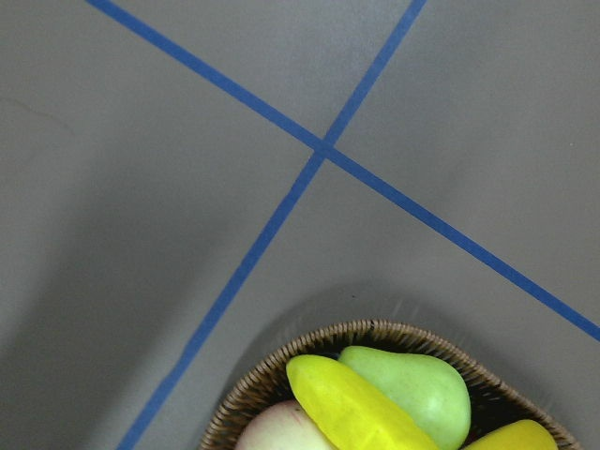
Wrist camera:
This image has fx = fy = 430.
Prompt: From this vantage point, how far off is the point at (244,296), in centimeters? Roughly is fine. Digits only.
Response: 32

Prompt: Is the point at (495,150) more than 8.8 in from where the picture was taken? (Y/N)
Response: Y.

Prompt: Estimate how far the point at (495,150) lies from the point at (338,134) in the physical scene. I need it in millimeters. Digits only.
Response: 130

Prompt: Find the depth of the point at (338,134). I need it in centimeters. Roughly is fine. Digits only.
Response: 33

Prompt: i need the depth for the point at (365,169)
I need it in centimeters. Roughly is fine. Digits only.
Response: 33

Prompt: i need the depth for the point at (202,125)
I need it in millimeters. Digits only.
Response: 318

